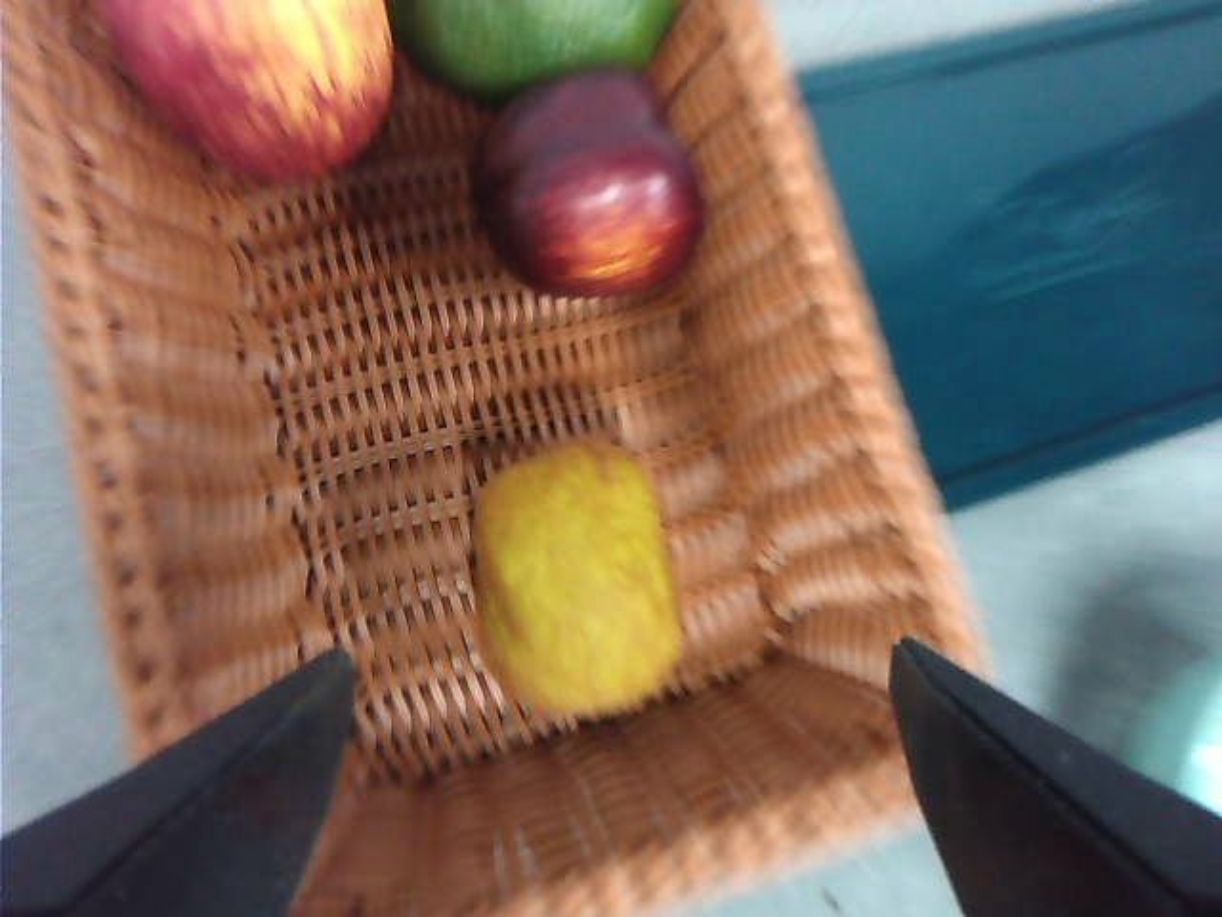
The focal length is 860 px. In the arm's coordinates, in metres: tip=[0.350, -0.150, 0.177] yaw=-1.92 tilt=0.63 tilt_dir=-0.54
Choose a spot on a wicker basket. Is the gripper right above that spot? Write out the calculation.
Wicker basket: at (764, 478)
Spot straight below the gripper: (581, 677)
Gap right in the image: about 0.058 m
Gap up in the image: about 0.058 m
Image right, in the arm's axes = (cos(yaw), sin(yaw)) = (cos(-1.92), sin(-1.92)) = (-0.342, -0.940)
Image up, in the arm's axes = (-sin(yaw), cos(yaw)) = (0.940, -0.342)
Move = gap right * image right + gap up * image up = 0.058 * (-0.342, -0.940) + 0.058 * (0.940, -0.342) = (0.035, -0.074) m
Goal = tip + move = (0.350, -0.150) + (0.035, -0.074) = (0.385, -0.224) m
Distance to move = sqrt(0.035^2 + (-0.074)^2) = 0.082 m
Lined up (within 0.02 m)? 0.082 >= 0.02, so no
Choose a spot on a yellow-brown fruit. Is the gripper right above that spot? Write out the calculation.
Yellow-brown fruit: at (573, 574)
Spot straight below the gripper: (581, 677)
Gap right in the image: about -0.003 m
Gap up in the image: about 0.025 m
Image right, in the arm's axes = (cos(yaw), sin(yaw)) = (cos(-1.92), sin(-1.92)) = (-0.342, -0.940)
Image up, in the arm's axes = (-sin(yaw), cos(yaw)) = (0.940, -0.342)
Move = gap right * image right + gap up * image up = -0.003 * (-0.342, -0.940) + 0.025 * (0.940, -0.342) = (0.025, -0.006) m
Goal = tip + move = (0.350, -0.150) + (0.025, -0.006) = (0.375, -0.156) m
Distance to move = sqrt(0.025^2 + (-0.006)^2) = 0.026 m
Lined up (within 0.02 m)? 0.026 >= 0.02, so no
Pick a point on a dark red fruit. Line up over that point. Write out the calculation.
Dark red fruit: at (589, 182)
Spot straight below the gripper: (581, 677)
Gap right in the image: about 0.000 m
Gap up in the image: about 0.126 m
Image right, in the arm's axes = (cos(yaw), sin(yaw)) = (cos(-1.92), sin(-1.92)) = (-0.342, -0.940)
Image up, in the arm's axes = (-sin(yaw), cos(yaw)) = (0.940, -0.342)
Move = gap right * image right + gap up * image up = 0.000 * (-0.342, -0.940) + 0.126 * (0.940, -0.342) = (0.118, -0.043) m
Goal = tip + move = (0.350, -0.150) + (0.118, -0.043) = (0.468, -0.193) m
Distance to move = sqrt(0.118^2 + (-0.043)^2) = 0.126 m
Lined up before the move (within 0.02 m)? 0.126 >= 0.02, so no
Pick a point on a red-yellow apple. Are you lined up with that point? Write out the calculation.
Red-yellow apple: at (249, 67)
Spot straight below the gripper: (581, 677)
Gap right in the image: about -0.085 m
Gap up in the image: about 0.145 m
Image right, in the arm's axes = (cos(yaw), sin(yaw)) = (cos(-1.92), sin(-1.92)) = (-0.342, -0.940)
Image up, in the arm's axes = (-sin(yaw), cos(yaw)) = (0.940, -0.342)
Move = gap right * image right + gap up * image up = -0.085 * (-0.342, -0.940) + 0.145 * (0.940, -0.342) = (0.165, 0.030) m
Goal = tip + move = (0.350, -0.150) + (0.165, 0.030) = (0.515, -0.120) m
Distance to move = sqrt(0.165^2 + 0.030^2) = 0.168 m
Lined up (within 0.02 m)? 0.168 >= 0.02, so no
